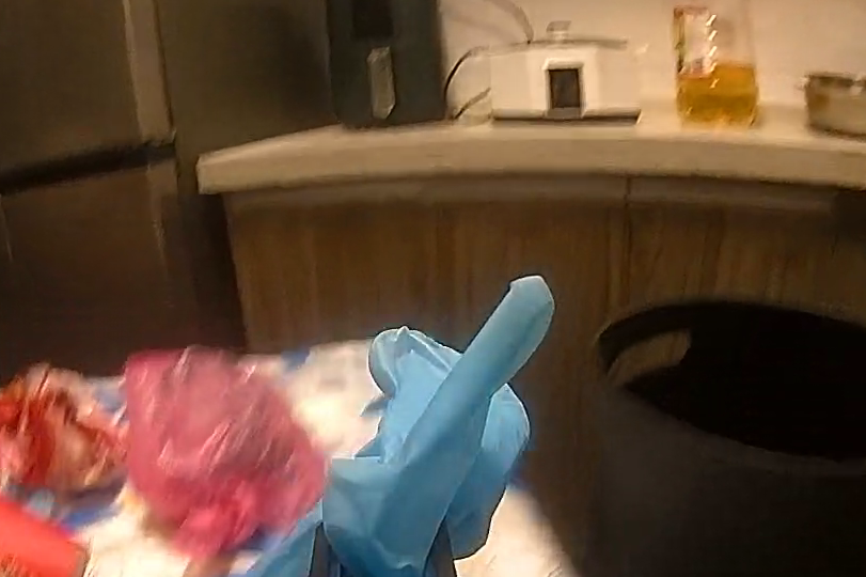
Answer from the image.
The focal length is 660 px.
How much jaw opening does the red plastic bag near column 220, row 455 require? 9.4 centimetres
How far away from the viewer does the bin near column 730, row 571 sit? 26.4 centimetres
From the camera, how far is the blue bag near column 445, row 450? 10.0 centimetres
